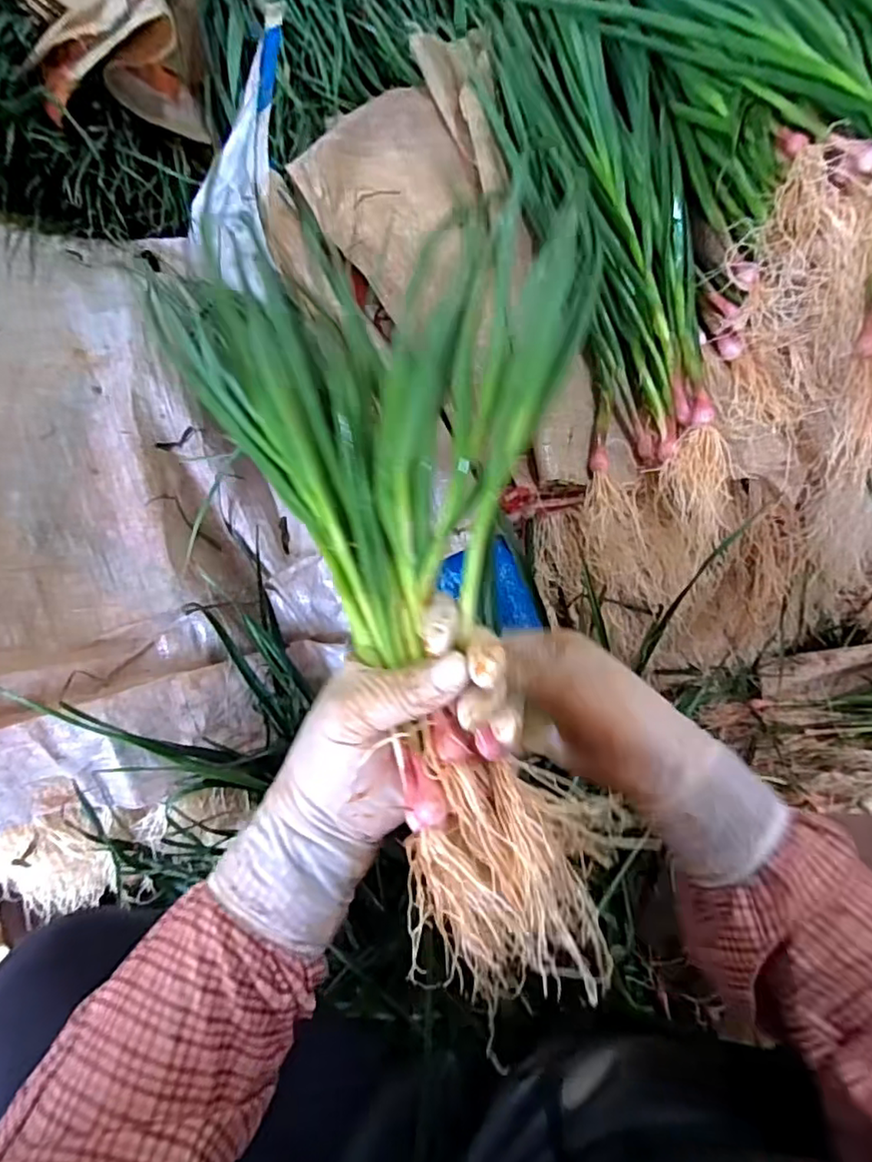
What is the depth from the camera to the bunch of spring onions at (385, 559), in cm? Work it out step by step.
Edges: (467, 209), (488, 1006)
True size across the line of sight ≈ 41.1 cm
Size in the image = √((488 − 467)² + (1006 − 209)²) = 797 px
Focal length ≈ 610 px
Distance from the camera = focal length × true size ÷ size in the image = 610 × 41.1 ÷ 797 = 31.5 cm
